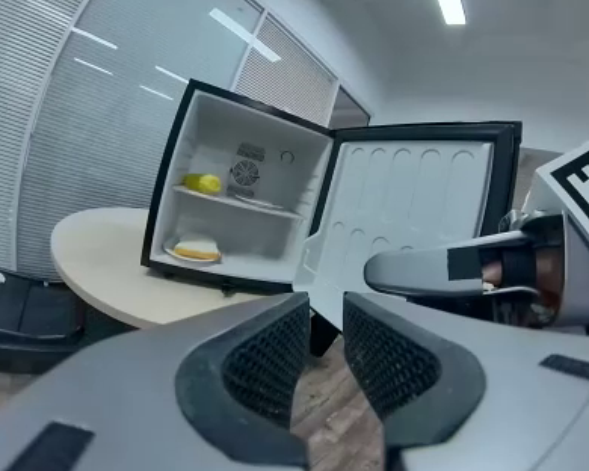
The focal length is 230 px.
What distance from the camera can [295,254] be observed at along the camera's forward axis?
67.5 cm

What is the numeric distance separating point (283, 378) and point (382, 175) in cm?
40.9

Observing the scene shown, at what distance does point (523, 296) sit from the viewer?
9.4 centimetres

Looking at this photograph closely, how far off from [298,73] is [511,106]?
2.29 meters

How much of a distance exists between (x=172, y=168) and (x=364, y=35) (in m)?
3.01

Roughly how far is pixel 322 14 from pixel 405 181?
7.953 feet

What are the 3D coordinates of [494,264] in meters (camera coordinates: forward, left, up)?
(0.101, -0.109, -0.023)

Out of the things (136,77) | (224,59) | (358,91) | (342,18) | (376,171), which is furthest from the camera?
(358,91)

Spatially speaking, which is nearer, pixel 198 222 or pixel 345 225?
pixel 345 225

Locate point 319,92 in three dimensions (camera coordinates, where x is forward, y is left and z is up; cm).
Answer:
(196.9, -22.8, 142.0)

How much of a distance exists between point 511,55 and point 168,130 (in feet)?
11.28

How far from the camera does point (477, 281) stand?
9.8 centimetres

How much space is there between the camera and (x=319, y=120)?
2092 mm

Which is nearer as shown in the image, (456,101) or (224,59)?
(224,59)

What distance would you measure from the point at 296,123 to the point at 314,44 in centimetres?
195.2

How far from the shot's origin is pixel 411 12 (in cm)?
153.5

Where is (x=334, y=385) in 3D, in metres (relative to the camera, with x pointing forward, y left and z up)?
(1.229, -0.202, -0.861)

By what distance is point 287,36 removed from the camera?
1490mm

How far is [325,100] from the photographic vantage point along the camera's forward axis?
2052 mm

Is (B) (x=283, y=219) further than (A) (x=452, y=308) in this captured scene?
Yes

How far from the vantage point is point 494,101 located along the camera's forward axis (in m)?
1.60

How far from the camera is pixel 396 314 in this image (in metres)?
0.08

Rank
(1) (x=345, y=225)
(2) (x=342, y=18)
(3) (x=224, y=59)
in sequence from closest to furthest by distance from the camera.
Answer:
(1) (x=345, y=225) → (3) (x=224, y=59) → (2) (x=342, y=18)
